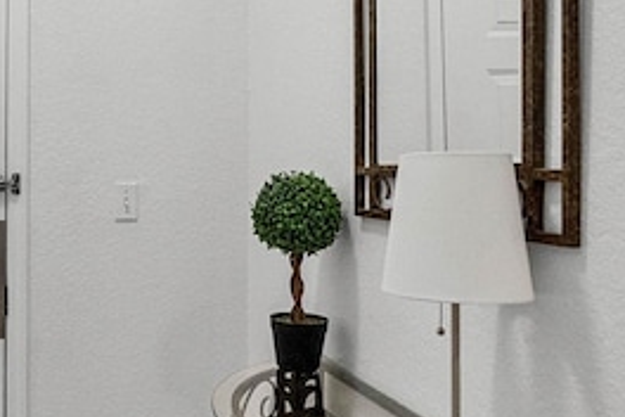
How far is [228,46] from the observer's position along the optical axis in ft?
8.53

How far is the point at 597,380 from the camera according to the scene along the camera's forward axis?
1190 mm

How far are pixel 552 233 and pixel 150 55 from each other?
1574mm

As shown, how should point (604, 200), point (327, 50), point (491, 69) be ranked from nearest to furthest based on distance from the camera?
point (604, 200) < point (491, 69) < point (327, 50)

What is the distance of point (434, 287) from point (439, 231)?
72 millimetres

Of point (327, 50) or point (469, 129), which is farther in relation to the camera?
point (327, 50)

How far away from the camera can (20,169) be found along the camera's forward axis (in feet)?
7.82

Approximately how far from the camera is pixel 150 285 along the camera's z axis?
8.38ft

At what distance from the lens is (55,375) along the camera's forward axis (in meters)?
2.46

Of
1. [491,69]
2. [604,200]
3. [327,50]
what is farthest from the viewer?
[327,50]

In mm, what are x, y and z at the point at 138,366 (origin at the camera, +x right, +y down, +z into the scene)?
(-527, 474, 2556)

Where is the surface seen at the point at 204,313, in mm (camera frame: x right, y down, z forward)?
(-335, 321, 2620)

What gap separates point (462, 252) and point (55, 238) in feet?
5.32

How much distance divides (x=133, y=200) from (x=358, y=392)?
3.33ft

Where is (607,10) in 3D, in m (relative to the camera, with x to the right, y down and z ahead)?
(0.37, -0.25, 1.15)

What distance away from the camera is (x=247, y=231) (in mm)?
2655

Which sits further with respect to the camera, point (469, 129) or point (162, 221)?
point (162, 221)

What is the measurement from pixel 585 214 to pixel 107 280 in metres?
1.63

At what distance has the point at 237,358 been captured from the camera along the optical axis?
2662mm

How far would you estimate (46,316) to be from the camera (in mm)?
2447

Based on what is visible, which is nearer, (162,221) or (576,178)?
(576,178)

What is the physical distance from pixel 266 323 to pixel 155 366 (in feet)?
1.25

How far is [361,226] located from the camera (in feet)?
6.17
